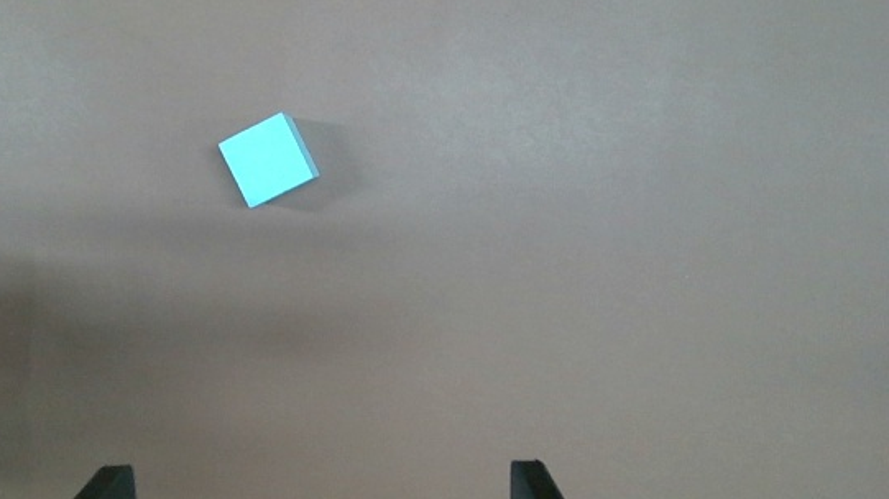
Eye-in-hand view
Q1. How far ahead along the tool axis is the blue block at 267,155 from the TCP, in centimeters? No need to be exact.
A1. 37

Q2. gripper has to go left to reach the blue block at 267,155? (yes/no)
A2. yes

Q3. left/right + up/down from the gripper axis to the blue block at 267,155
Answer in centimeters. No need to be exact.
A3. 7 left; 9 up

